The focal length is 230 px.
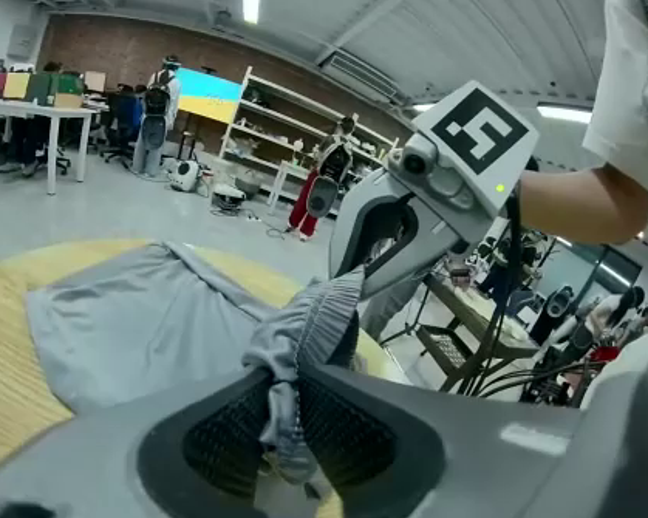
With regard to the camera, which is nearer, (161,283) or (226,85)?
(161,283)

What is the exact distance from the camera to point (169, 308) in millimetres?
220

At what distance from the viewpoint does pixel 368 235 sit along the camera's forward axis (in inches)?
8.42

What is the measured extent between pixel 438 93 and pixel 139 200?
459.3 cm

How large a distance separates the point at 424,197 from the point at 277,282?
268 millimetres

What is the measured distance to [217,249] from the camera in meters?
1.77

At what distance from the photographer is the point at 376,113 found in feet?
14.37

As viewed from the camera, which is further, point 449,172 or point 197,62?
point 197,62

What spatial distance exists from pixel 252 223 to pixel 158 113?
188.9 centimetres

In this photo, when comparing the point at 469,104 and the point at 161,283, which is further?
the point at 161,283

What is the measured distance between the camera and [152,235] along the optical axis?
148.6 cm

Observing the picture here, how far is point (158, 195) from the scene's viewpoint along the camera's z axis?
2.13 metres

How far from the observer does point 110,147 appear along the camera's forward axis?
2.63 metres

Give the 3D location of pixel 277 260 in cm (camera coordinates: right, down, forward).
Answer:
(-42.0, 1.4, 209.9)

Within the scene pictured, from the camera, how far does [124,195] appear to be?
5.846 ft

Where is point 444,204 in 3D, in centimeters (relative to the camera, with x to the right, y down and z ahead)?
(9.5, -4.1, 17.6)

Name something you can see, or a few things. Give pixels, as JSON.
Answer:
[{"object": "cloth", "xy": [283, 396]}]

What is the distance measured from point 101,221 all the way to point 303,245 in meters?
2.06
